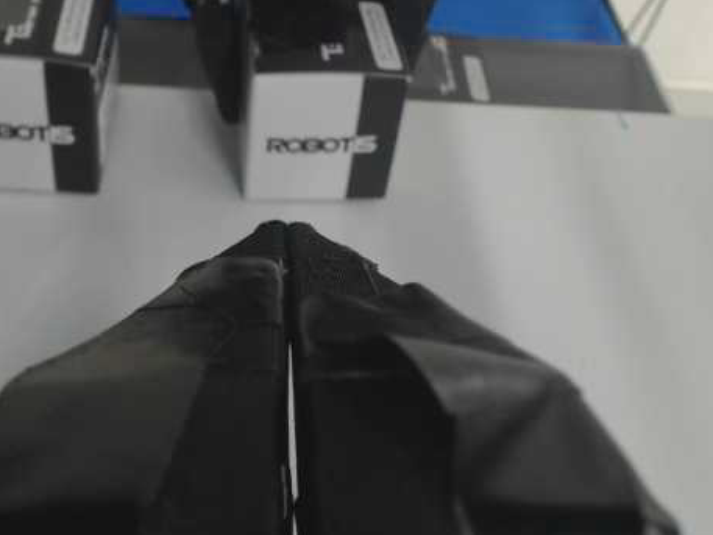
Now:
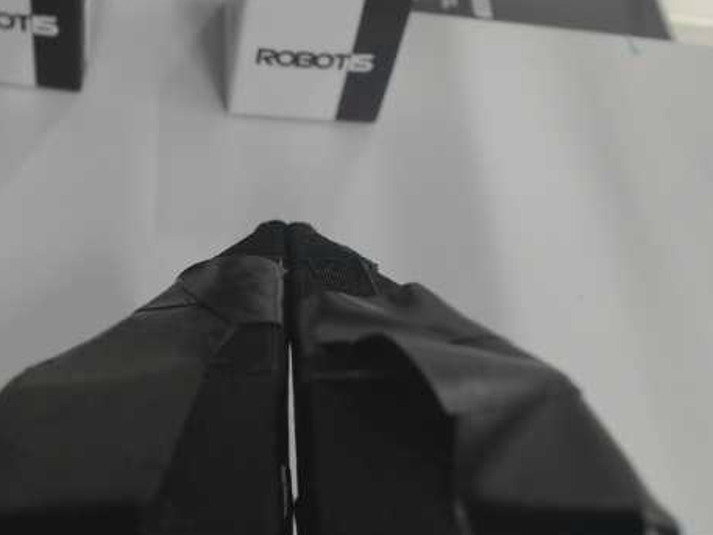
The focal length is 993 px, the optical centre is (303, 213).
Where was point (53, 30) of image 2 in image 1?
[70, 139]
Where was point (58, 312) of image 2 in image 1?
hidden
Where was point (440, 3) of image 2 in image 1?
[439, 90]
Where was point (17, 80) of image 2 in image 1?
[38, 187]
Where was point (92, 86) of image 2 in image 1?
[109, 188]
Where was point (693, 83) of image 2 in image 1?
[683, 152]
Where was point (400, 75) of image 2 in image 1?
[399, 161]
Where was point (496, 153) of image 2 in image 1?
[495, 230]
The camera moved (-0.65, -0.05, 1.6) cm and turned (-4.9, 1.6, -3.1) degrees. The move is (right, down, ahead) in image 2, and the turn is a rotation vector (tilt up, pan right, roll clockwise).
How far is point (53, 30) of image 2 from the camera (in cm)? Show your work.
In image 1: (70, 139)
Lens distortion: small
With the camera's turn undone = (70, 139) rotated by (4.9, -1.6, 3.1) degrees = (45, 39)
Shift in y = 39 - 30 = 9 px, too small to triangulate
Estimated depth ≈ 29.3 cm
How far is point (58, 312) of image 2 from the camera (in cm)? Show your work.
In image 1: hidden, so can't triangulate
Estimated depth ≈ 26.0 cm
